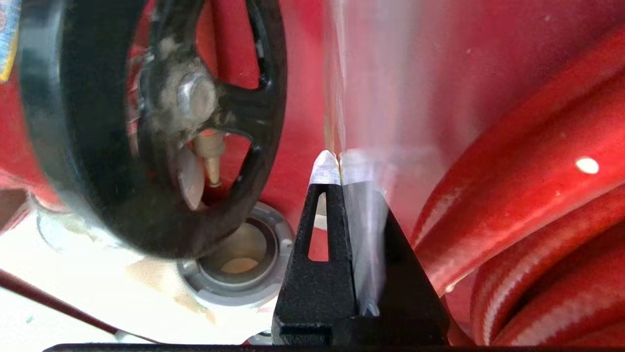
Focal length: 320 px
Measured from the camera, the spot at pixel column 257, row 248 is 11.6 inches away.
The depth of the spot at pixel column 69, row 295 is 11.5 inches.
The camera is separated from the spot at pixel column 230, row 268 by 11.1 inches.
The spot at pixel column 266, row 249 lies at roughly 11.5 inches from the camera.
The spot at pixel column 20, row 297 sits 11.6 inches from the camera.
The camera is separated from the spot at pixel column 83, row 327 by 14.3 inches.
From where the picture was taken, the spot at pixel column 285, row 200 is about 12.6 inches away.
